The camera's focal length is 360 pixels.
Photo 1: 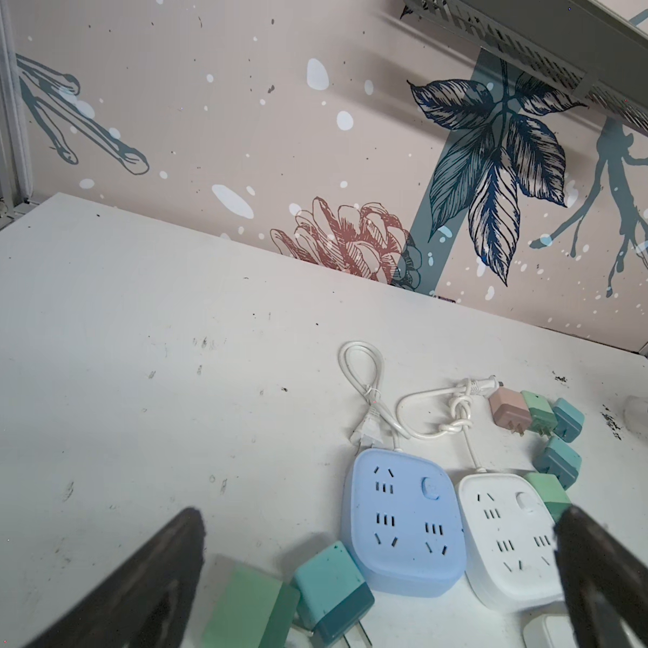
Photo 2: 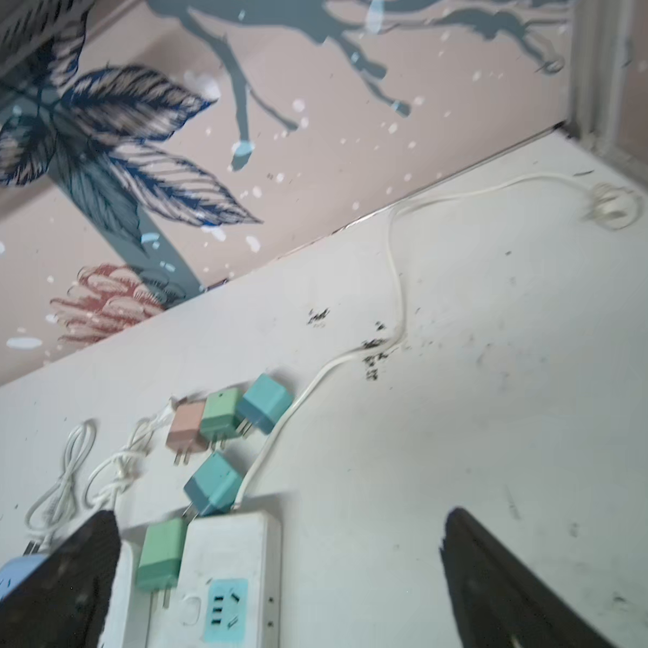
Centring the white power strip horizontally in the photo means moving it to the right.
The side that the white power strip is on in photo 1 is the right.
